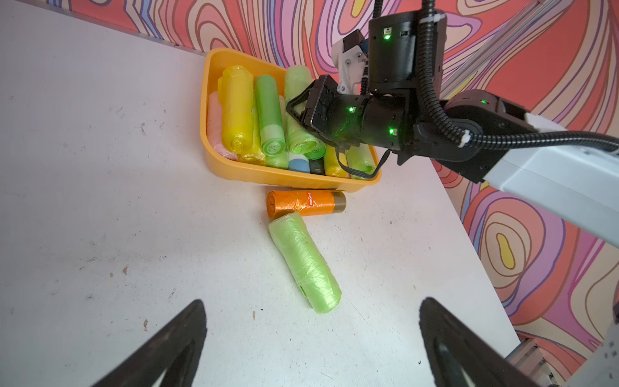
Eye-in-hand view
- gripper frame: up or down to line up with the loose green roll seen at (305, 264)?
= down
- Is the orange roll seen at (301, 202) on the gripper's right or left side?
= left
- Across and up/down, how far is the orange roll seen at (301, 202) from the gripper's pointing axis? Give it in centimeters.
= left by 1.4, down by 9.5
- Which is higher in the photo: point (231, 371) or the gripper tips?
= the gripper tips
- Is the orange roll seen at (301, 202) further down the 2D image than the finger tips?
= no
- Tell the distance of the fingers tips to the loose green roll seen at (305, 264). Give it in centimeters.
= 22.7
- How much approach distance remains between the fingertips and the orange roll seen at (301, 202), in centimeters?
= 25.6
